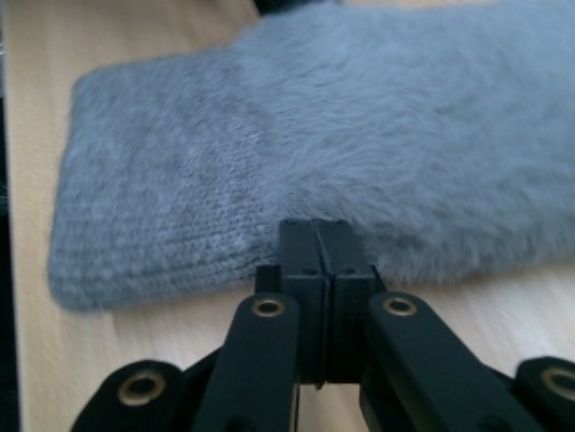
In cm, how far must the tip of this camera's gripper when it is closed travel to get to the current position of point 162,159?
5.2

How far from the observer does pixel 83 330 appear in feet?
0.361

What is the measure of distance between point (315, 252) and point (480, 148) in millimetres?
66

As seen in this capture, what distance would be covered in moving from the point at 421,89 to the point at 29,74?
169 mm

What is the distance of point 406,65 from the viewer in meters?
0.145

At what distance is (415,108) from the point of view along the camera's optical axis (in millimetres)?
128

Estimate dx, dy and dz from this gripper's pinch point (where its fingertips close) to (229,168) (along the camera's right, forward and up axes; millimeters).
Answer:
(-24, 5, 21)

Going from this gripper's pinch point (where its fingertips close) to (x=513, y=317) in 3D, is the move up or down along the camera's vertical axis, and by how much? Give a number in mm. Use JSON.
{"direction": "down", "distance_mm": 21}

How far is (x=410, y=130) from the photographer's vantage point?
121 mm

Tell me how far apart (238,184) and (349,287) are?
5.0cm

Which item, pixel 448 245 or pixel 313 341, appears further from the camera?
pixel 448 245

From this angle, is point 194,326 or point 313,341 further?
point 194,326

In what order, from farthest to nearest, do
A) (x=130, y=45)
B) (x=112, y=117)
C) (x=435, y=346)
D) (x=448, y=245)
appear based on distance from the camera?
(x=130, y=45) > (x=112, y=117) > (x=448, y=245) > (x=435, y=346)

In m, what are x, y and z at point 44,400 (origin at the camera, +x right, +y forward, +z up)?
(-0.063, 0.099, -0.048)

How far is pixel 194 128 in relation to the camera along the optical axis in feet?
0.429

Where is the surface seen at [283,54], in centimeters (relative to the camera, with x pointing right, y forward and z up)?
(-0.2, 15.5, 6.4)

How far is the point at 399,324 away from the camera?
6.4cm

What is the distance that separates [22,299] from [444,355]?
121 millimetres

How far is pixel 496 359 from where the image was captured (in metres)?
0.101

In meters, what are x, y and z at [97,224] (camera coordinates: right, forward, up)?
(-0.051, 0.103, -0.002)

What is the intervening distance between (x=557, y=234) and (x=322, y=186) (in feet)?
0.206

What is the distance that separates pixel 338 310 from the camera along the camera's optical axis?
7.7 centimetres

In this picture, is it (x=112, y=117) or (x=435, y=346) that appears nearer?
(x=435, y=346)

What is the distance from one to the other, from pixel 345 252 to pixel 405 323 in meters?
0.023

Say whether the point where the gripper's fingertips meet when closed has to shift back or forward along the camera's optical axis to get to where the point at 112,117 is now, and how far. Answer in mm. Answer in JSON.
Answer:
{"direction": "forward", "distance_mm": 22}

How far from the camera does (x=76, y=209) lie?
107 mm

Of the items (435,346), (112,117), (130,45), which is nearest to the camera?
(435,346)
